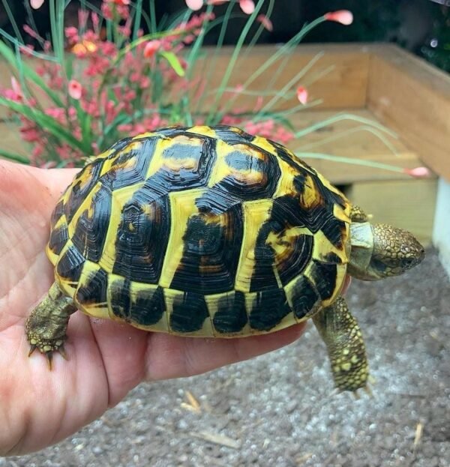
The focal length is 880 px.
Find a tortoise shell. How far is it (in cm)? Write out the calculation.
Position in the image: (199, 234)
Edge pixels: (51, 232), (348, 238)
Apparent size = sqrt((348 - 51)**2 + (238 - 232)**2) = 297 px
Real size ~ 13.5 cm
Distance from the camera = focal length * real size / apparent size = 880 * 13.5 / 297 = 40.0 cm
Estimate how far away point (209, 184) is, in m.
0.396
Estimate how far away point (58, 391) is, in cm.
41.5
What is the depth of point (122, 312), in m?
0.405
